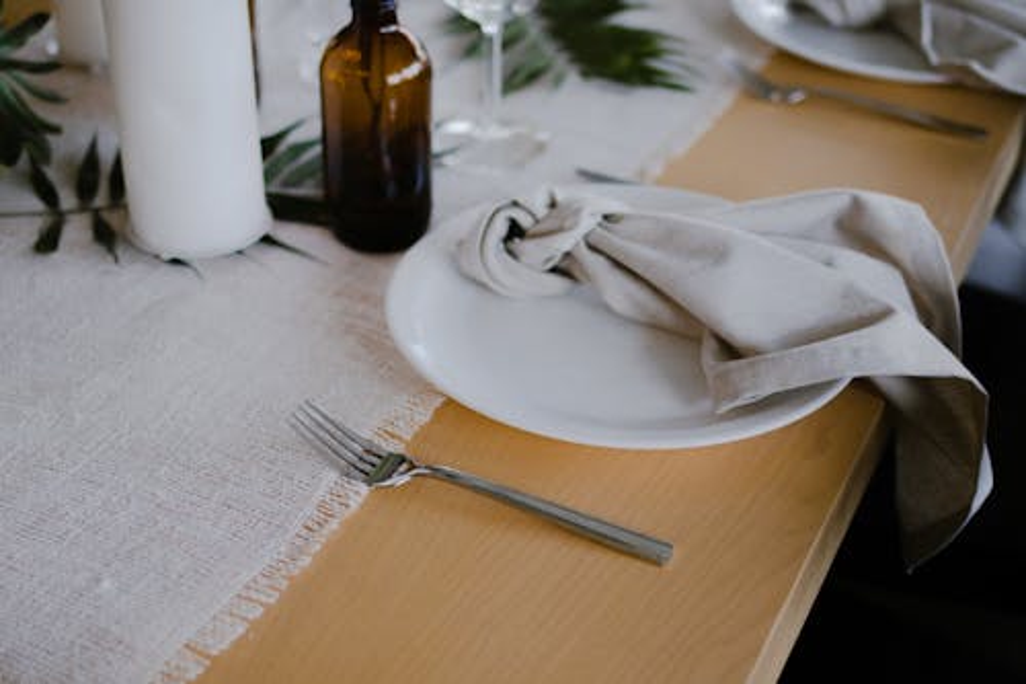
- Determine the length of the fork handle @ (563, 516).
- 4.9 inches
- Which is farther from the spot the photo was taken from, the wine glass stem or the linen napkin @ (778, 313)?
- the wine glass stem
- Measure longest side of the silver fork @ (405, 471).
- 7.8 inches
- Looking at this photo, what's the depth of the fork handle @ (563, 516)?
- 32.9 inches
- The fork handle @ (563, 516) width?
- 0.3 inches
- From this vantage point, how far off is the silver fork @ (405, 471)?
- 33.9 inches
